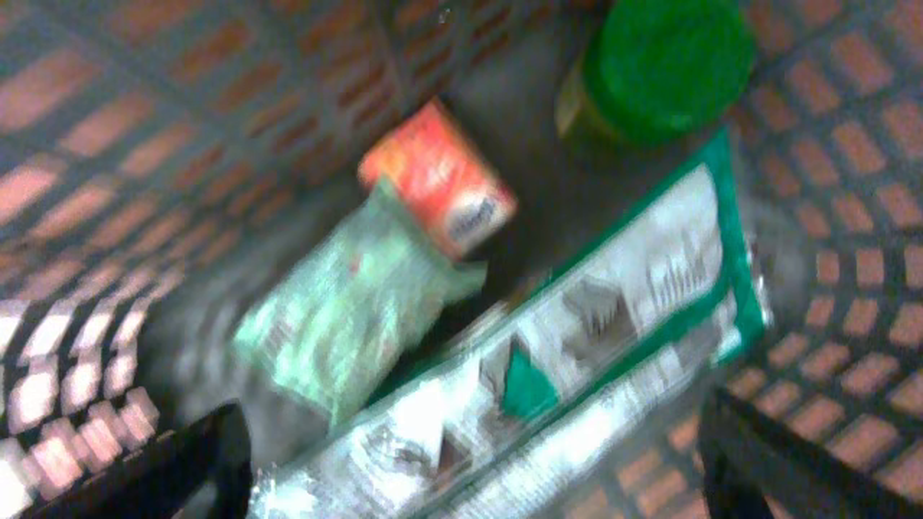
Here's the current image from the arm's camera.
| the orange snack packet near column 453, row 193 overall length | 7.5 cm |
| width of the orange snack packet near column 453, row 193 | 4.8 cm |
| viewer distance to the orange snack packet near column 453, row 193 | 25.1 cm |
